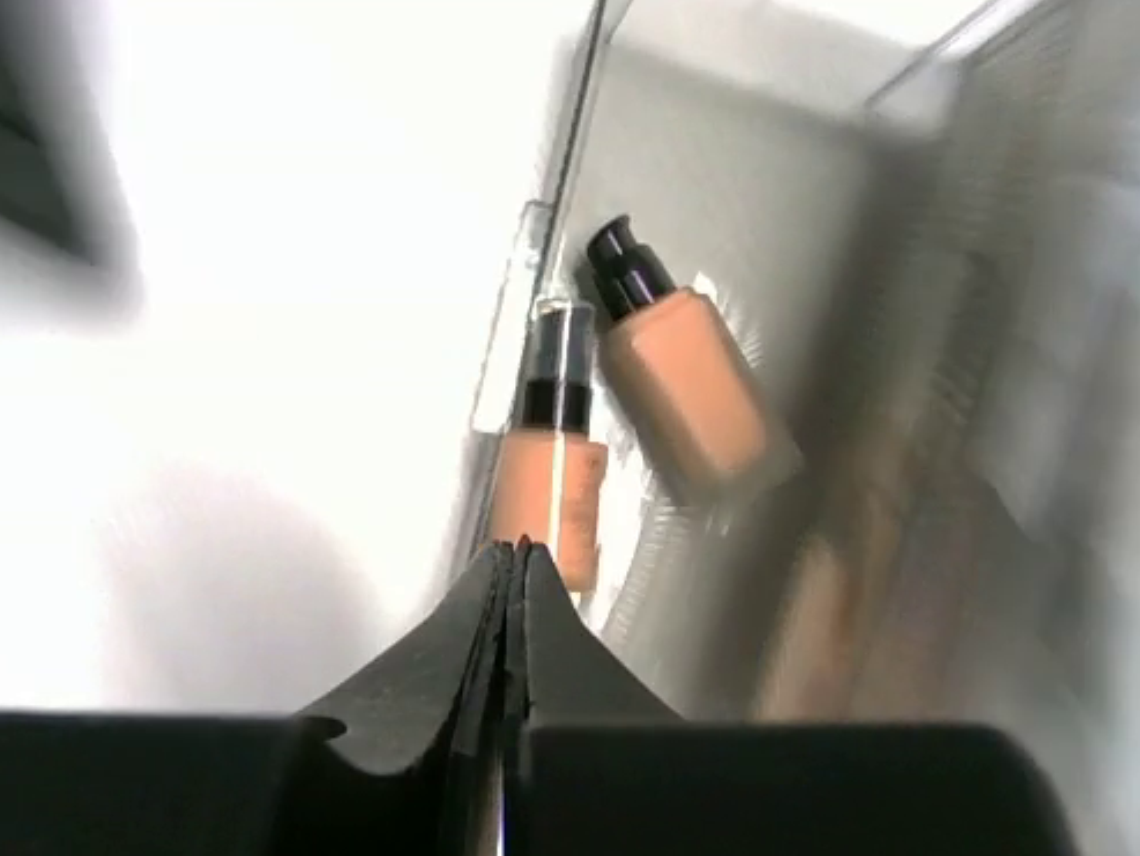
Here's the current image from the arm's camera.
Operator: distance from camera to the bottle at [678, 371] in cm? A rough figure will do. Say it as you would aloud.
Robot: Thirty-two centimetres.
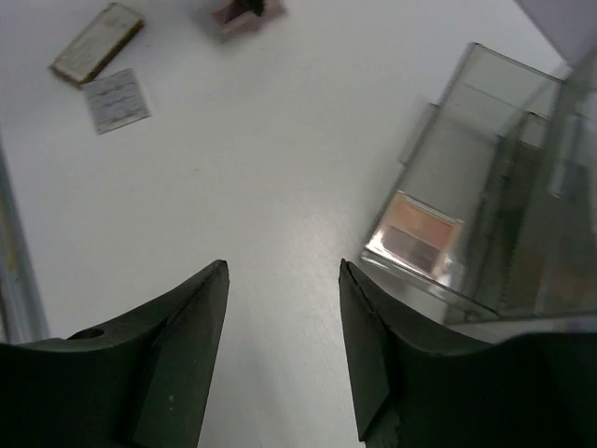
Operator: distance from camera to the eyeshadow palette at [413, 235] in cm? A rough figure will do. Say it as you would aloud.
Robot: Thirty-four centimetres.
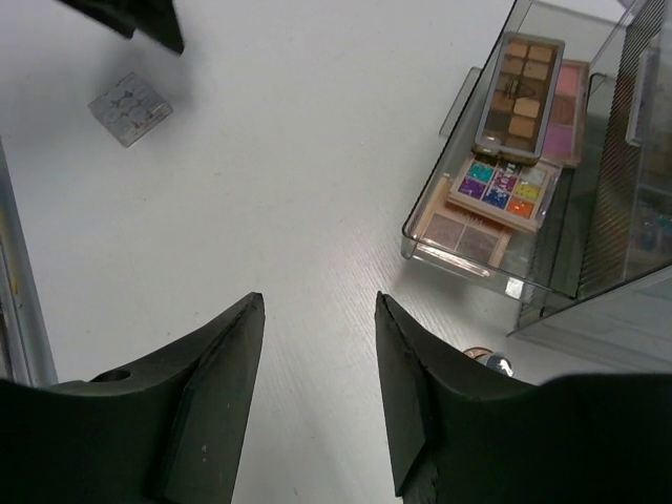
Operator: distance from camera to the eyeshadow palette at [515, 121] in cm? A rough figure will do. Say it as you would aloud.
Robot: Thirty-three centimetres.
